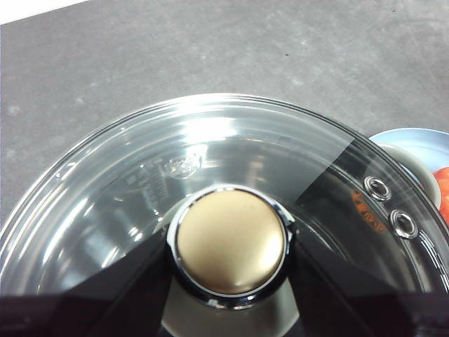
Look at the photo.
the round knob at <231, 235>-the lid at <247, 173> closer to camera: The round knob
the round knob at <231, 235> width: 39 millimetres
